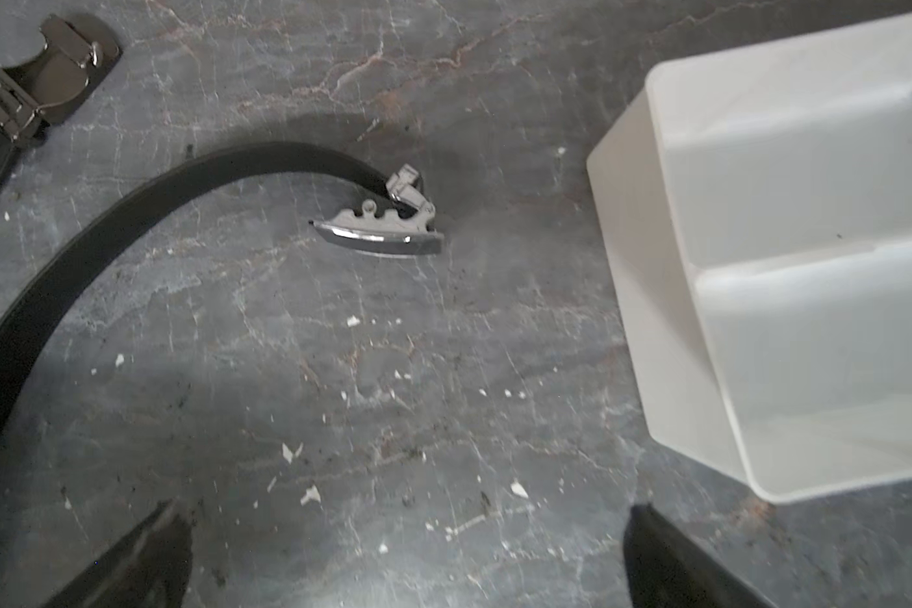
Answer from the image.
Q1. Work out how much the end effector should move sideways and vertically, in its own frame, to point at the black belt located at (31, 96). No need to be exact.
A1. left 24cm, then up 6cm

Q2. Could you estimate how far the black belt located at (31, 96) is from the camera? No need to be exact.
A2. 26cm

